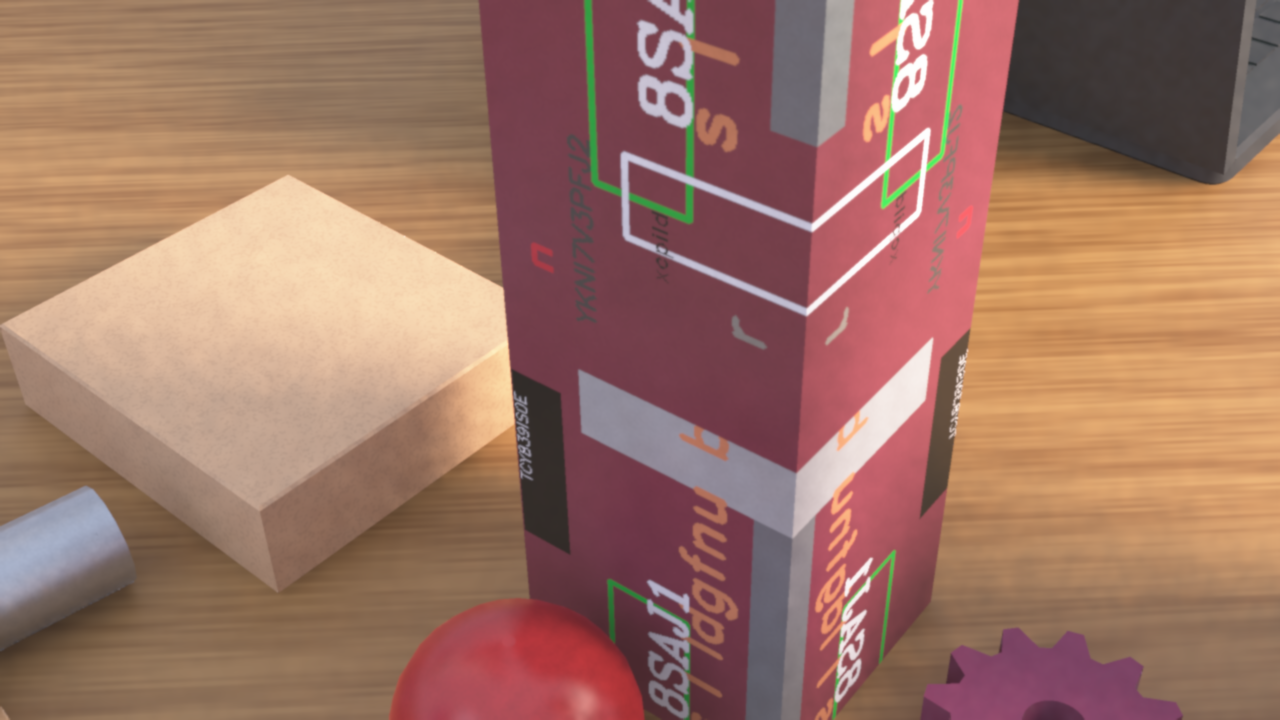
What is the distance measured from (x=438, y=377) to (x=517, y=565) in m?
0.054

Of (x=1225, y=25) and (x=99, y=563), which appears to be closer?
(x=99, y=563)

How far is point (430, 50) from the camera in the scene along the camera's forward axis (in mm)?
622

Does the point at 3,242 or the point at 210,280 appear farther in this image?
the point at 3,242

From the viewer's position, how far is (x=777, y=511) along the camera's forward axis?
11.67 inches

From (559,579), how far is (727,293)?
0.109m

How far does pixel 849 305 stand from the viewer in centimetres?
27.8

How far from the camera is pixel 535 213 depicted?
0.970 ft

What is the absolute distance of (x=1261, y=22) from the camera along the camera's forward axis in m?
0.602

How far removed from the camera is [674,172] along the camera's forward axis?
10.51 inches

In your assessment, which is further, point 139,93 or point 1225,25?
point 139,93

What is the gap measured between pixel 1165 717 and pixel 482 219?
277 millimetres

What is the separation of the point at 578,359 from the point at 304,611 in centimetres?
12.4

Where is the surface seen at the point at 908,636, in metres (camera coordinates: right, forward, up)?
(0.065, 0.381, -0.067)

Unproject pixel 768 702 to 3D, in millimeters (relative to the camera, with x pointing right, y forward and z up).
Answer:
(27, 331, -72)

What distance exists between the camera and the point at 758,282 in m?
0.268

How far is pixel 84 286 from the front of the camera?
17.66 inches

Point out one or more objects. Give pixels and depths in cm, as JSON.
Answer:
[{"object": "box", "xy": [274, 373], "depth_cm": 41.6}]
